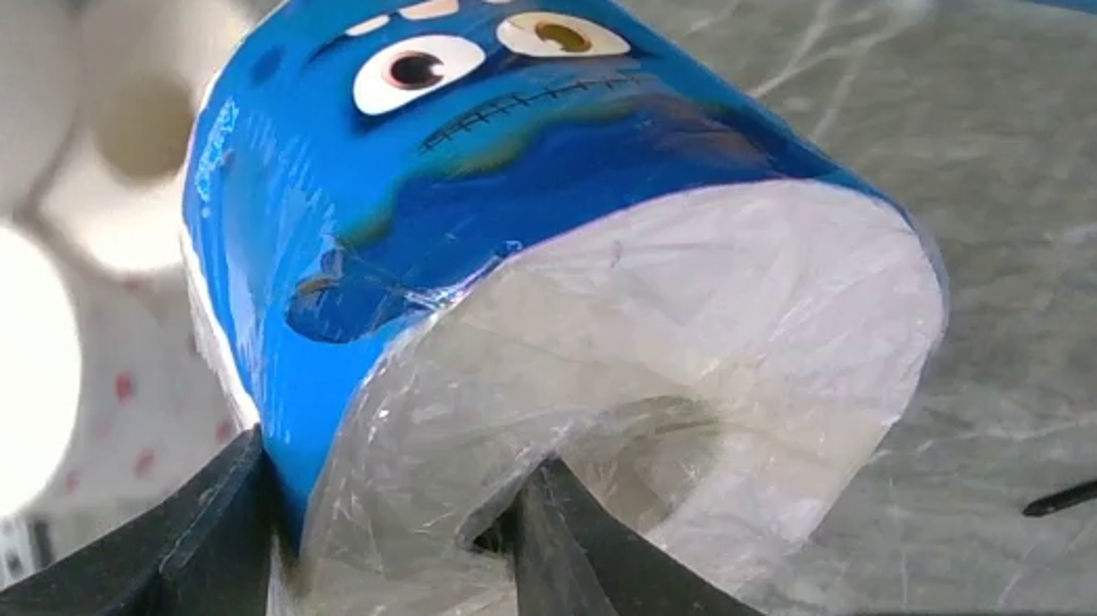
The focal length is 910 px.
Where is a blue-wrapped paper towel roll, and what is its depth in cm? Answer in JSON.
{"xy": [534, 258], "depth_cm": 10.1}
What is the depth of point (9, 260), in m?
0.303
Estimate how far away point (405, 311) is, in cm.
10.2
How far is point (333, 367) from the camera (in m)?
0.108
